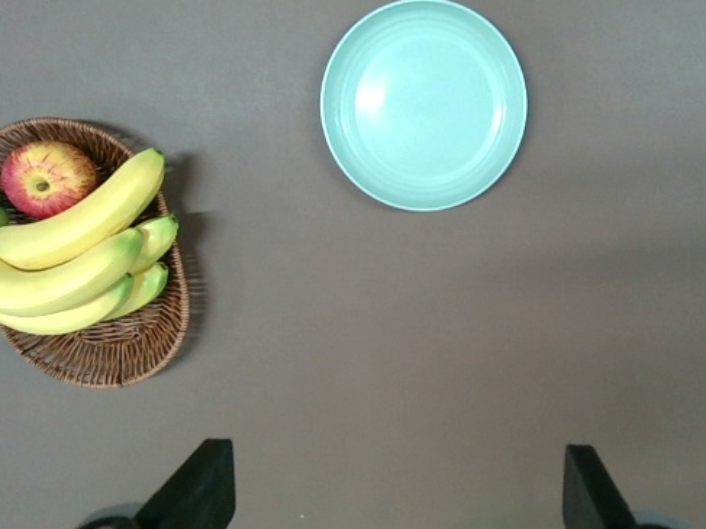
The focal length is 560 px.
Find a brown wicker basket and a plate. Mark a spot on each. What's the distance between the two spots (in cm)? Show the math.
Brown wicker basket: pixel (116, 352), depth ≈ 59.9 cm
Plate: pixel (422, 87), depth ≈ 55.6 cm
Gap in the image plane ≈ 42.6 cm
Depth gap = 59.9 - 55.6 = 4.3 cm
Straight-line distance = √(gap in the image plane² + depth gap²) = √(42.6² + 4.3²) = 42.8 cm
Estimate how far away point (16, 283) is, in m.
0.495
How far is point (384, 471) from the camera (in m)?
0.661
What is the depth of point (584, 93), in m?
0.565
